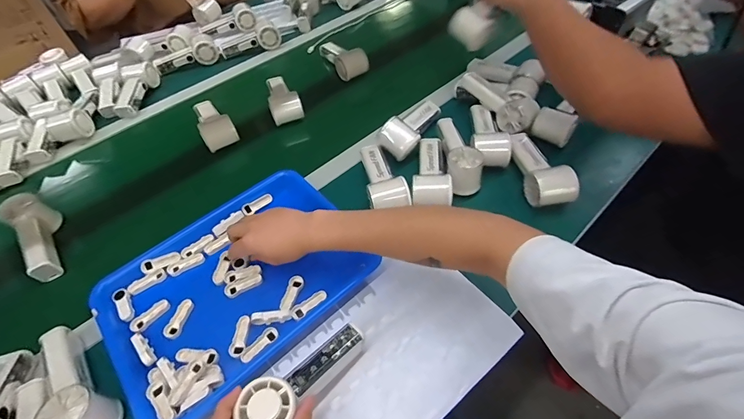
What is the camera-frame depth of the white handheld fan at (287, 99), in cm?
74.8
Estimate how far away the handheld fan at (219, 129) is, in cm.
71.3
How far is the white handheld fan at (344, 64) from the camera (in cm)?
83.2
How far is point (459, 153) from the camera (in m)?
0.572
